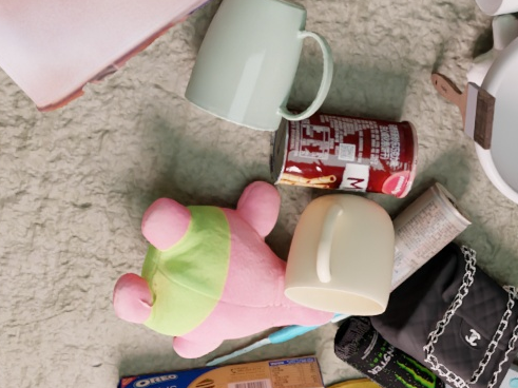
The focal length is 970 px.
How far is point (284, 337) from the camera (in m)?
0.990
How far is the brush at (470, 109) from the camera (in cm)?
83.2
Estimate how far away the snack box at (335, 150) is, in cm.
87.1
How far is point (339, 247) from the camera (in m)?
0.834
